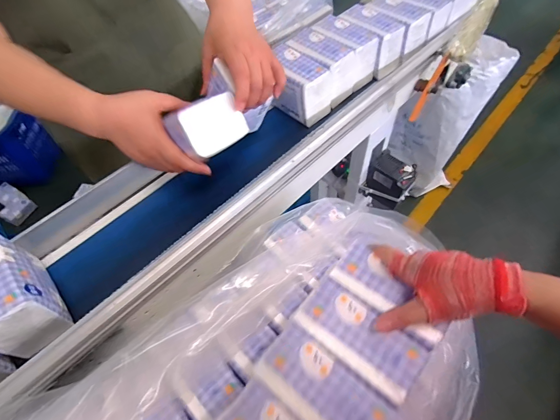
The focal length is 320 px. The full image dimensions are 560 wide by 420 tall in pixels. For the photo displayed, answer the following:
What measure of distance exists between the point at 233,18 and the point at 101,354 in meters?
0.46

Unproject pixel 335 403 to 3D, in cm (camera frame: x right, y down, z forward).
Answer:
(4.7, 16.4, 27.5)

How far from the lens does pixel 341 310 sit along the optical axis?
31.4cm

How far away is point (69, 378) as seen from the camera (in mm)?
383

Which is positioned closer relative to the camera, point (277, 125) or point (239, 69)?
point (239, 69)

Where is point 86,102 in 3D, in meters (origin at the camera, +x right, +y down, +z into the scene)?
(-0.248, -0.138, 0.425)

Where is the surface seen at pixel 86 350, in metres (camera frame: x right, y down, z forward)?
(-0.230, 0.168, 0.394)

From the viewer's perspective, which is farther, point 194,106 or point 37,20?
point 37,20

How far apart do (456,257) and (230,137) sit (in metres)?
0.31

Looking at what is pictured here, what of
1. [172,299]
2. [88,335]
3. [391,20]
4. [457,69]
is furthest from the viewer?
[457,69]

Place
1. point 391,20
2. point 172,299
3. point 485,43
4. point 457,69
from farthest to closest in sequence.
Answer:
1. point 485,43
2. point 457,69
3. point 391,20
4. point 172,299

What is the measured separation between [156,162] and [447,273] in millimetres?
375

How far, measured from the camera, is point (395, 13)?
61.8cm

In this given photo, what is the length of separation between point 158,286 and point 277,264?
0.17 metres

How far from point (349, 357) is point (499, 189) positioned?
2038 millimetres

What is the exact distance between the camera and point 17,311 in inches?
13.28

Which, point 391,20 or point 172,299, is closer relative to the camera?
point 172,299

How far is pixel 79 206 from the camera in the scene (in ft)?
1.59

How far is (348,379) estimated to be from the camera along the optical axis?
28.6 centimetres

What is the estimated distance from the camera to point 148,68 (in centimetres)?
60.3

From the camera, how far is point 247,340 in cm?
38.8

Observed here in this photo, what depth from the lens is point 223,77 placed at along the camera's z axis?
1.469ft

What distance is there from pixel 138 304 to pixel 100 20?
445 mm
